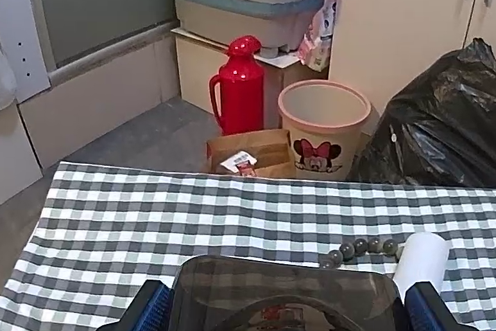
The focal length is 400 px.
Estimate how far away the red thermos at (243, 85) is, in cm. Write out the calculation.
True span ≈ 14.5 cm
Edges: (208, 85), (264, 85)
Span in pixels = 264 - 208 = 56 px
Depth = focal length * true span / span in pixels = 400 * 14.5 / 56 = 103.6 cm
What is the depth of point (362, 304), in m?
0.100
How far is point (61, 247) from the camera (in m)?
0.275
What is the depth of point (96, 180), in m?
0.314
